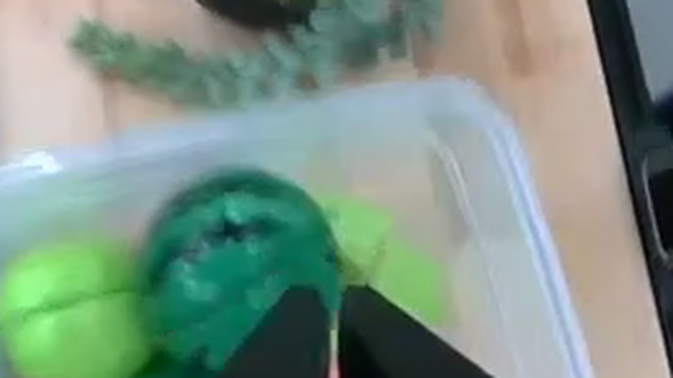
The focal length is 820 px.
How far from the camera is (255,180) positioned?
0.776 ft

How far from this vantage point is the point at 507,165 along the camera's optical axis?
0.845 ft

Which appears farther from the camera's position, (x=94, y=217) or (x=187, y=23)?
(x=187, y=23)

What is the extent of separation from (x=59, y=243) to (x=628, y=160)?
0.254 metres

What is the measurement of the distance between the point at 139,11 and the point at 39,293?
125 millimetres

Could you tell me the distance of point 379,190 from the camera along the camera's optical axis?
0.293 meters

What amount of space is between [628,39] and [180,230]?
0.855 feet

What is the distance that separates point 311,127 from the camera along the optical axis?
0.771 ft

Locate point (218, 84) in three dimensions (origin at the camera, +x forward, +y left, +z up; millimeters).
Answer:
(309, 46, 40)

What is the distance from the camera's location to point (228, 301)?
220 mm

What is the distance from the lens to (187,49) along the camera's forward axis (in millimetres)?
314

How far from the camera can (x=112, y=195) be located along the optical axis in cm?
23.6

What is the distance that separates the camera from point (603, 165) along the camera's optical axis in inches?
14.75

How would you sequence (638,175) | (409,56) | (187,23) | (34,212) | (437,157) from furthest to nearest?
1. (638,175)
2. (409,56)
3. (187,23)
4. (437,157)
5. (34,212)

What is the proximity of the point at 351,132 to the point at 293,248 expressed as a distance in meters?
0.043

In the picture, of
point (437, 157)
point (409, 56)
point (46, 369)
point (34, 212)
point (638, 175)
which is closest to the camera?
point (34, 212)

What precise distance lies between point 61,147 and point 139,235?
5.8 centimetres

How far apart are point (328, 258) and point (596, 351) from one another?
166 mm

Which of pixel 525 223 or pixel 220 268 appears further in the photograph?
pixel 525 223

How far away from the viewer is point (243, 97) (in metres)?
0.311

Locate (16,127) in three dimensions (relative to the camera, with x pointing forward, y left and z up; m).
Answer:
(0.287, 0.116, 0.022)

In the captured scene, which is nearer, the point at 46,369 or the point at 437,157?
the point at 46,369

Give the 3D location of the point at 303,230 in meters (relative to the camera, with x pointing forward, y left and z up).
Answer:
(0.233, 0.010, -0.012)
